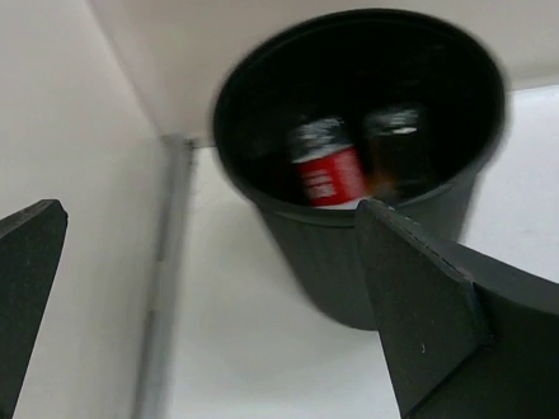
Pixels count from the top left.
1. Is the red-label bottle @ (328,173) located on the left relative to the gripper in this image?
nope
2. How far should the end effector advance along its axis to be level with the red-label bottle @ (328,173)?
22.7cm
